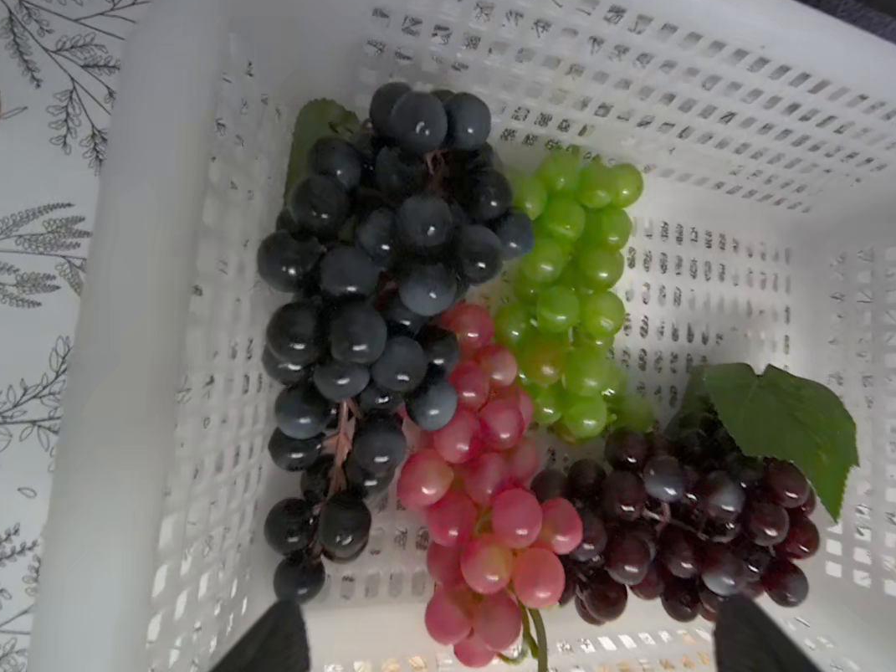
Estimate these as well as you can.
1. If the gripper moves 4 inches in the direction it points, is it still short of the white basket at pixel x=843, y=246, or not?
Yep.
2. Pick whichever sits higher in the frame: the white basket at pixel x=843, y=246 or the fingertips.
The white basket at pixel x=843, y=246.
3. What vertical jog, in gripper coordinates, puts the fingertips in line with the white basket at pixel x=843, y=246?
Down: 1.1 inches.
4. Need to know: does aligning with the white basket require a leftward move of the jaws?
Nope.
